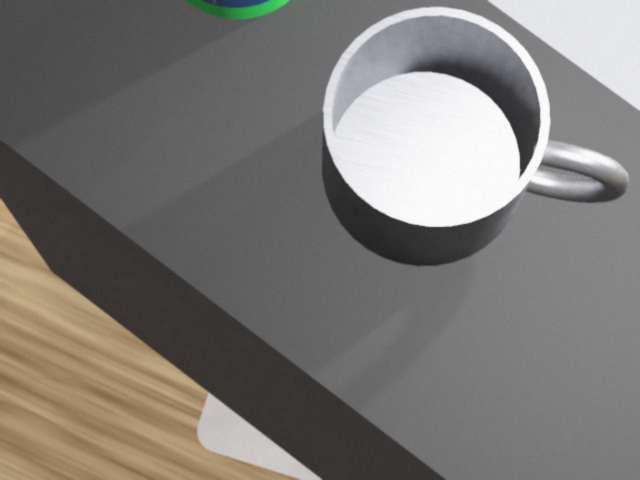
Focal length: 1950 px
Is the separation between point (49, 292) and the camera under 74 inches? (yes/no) yes
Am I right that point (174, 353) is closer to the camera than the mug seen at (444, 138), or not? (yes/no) no
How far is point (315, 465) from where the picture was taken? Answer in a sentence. The distance from the camera to point (315, 465) comes out to 45.8 inches.
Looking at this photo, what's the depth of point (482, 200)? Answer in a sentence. As far as I can tell, point (482, 200) is 31.3 inches from the camera.
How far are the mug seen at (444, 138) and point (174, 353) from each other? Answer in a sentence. Measured point to point, the mug seen at (444, 138) and point (174, 353) are 15.5 inches apart.
